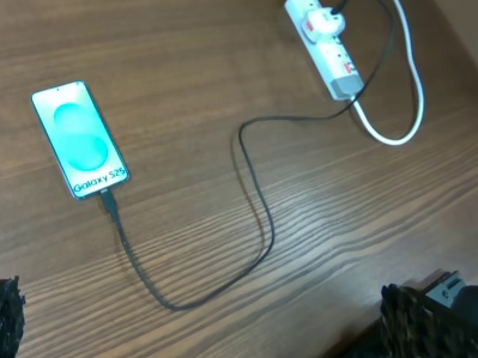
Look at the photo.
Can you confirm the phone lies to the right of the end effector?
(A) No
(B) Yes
(A)
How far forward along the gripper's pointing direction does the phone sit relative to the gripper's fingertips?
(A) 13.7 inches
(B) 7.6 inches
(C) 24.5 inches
(A)
